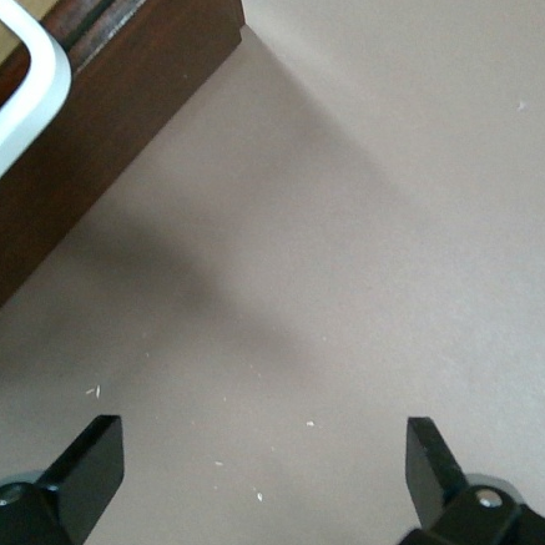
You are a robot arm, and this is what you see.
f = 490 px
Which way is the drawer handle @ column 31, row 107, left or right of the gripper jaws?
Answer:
left
